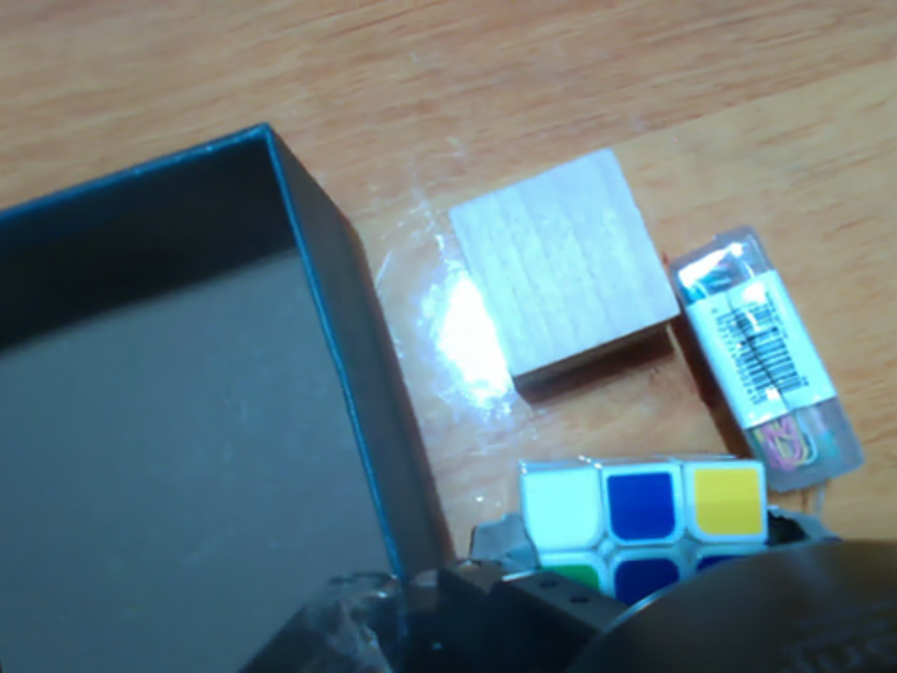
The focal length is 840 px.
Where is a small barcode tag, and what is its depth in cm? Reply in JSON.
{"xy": [767, 365], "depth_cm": 21.6}
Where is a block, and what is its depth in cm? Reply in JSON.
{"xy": [559, 253], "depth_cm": 22.6}
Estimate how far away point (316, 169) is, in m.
0.28
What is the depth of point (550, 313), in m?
0.22
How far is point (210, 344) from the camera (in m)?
0.28
